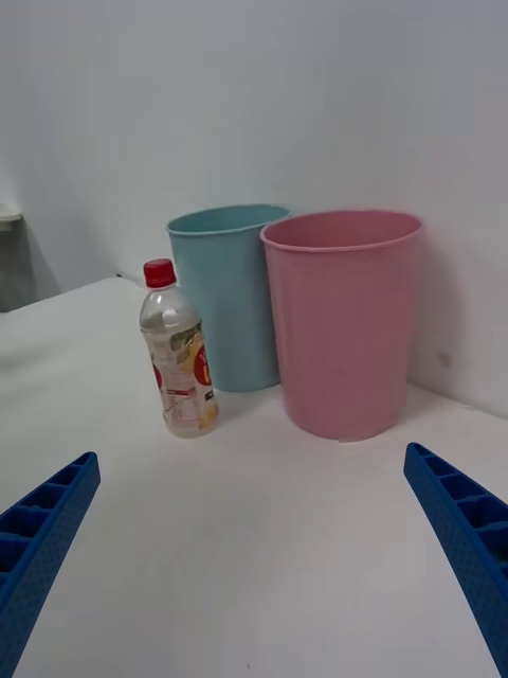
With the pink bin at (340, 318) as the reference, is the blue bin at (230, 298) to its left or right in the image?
left
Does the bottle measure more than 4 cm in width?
yes
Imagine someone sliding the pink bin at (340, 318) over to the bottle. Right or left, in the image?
left
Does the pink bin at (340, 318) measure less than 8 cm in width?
no
